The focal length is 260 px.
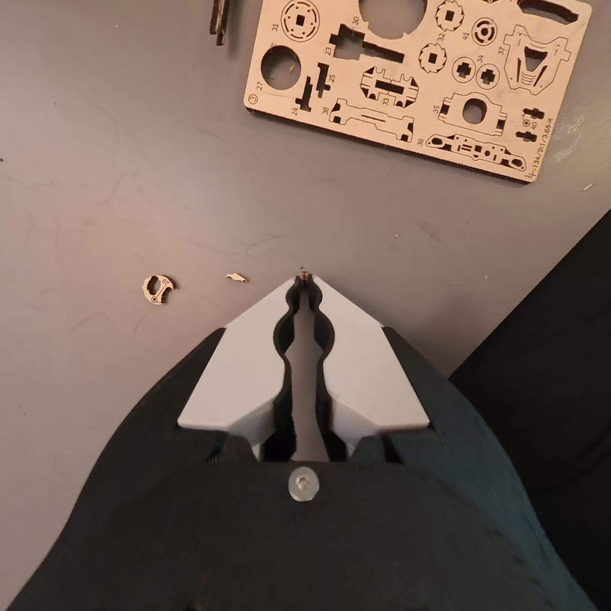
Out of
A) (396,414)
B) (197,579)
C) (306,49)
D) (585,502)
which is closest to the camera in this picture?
(197,579)

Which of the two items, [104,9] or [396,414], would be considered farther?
[104,9]

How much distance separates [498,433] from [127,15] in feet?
1.07

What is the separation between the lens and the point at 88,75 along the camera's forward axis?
14.5 centimetres

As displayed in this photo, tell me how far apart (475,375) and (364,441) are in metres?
0.14

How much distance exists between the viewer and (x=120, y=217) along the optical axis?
0.15 m

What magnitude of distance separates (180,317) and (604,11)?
0.29 meters

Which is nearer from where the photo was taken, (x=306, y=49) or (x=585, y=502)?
(x=306, y=49)

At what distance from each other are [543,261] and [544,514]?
0.517ft

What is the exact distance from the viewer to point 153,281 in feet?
0.51

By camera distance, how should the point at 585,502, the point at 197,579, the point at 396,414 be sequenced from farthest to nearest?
1. the point at 585,502
2. the point at 396,414
3. the point at 197,579

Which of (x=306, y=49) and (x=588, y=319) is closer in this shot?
(x=306, y=49)

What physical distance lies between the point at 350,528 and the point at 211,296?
5.41 inches

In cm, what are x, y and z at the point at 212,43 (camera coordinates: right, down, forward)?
(-5.1, -14.5, 14.2)

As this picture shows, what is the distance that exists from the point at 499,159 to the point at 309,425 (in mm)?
190

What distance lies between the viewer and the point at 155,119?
0.15 meters

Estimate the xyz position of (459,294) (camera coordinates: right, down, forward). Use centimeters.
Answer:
(9.2, -0.7, 15.4)

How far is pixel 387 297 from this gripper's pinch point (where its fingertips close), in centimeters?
5.1

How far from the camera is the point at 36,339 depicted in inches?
6.31

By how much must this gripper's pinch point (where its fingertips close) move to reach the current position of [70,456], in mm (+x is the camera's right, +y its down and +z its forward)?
(-154, 114, 16)

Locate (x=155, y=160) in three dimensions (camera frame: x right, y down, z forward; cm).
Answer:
(-8.7, -8.5, 14.9)

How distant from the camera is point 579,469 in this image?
0.512 ft

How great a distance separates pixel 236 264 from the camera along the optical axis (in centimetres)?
15.4

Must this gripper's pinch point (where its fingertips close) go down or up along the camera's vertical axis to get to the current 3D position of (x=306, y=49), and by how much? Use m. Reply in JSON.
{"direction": "up", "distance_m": 0.119}

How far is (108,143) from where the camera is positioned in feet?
0.49

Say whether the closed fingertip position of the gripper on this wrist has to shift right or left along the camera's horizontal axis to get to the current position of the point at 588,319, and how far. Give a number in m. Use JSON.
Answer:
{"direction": "right", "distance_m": 0.172}

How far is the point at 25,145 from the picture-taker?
149mm
